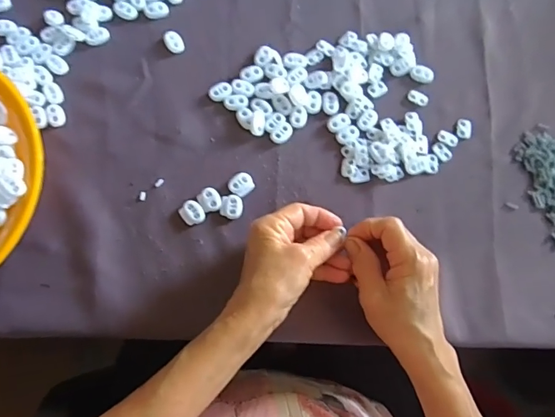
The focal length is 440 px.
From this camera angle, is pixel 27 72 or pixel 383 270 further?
pixel 27 72

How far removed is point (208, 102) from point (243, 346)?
0.242 metres

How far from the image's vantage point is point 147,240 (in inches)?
15.69

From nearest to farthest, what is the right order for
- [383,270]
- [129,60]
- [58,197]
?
[383,270] → [58,197] → [129,60]

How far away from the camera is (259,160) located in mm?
427

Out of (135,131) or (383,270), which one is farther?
(135,131)

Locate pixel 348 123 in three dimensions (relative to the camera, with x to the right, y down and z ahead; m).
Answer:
(0.069, -0.082, 0.441)

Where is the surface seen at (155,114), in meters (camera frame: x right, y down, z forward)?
(-0.119, -0.091, 0.437)

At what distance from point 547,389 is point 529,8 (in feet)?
2.157

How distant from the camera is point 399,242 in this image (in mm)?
350

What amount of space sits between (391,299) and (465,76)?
0.265 m

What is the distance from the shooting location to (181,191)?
1.353 feet

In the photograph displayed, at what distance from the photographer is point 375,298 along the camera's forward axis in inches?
13.87

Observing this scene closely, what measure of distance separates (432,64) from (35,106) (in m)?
0.396

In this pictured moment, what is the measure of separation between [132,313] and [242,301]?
0.118 metres

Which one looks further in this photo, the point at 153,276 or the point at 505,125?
the point at 505,125

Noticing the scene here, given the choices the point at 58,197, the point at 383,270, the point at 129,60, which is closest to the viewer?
the point at 383,270

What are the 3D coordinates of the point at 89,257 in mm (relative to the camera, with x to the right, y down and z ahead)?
(-167, 44, 389)

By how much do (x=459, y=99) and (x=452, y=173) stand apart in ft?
0.264

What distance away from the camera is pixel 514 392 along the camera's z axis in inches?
33.22

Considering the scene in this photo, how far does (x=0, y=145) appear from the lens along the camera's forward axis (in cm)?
38.1

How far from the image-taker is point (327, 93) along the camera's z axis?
44.9 centimetres

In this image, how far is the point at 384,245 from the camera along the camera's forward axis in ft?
1.181
